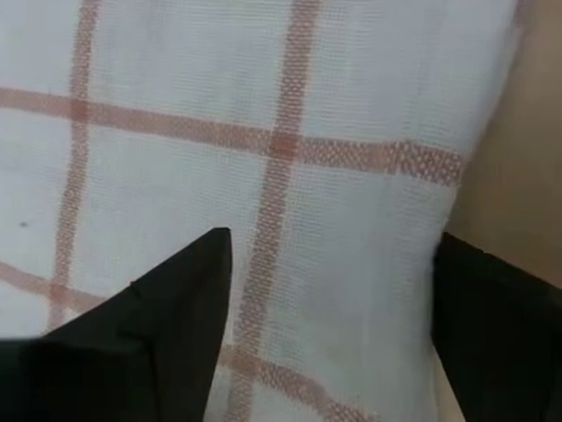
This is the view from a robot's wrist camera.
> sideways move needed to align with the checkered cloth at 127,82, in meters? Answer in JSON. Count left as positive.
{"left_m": 0.054}
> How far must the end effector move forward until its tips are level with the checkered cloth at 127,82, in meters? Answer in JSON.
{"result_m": 0.030}
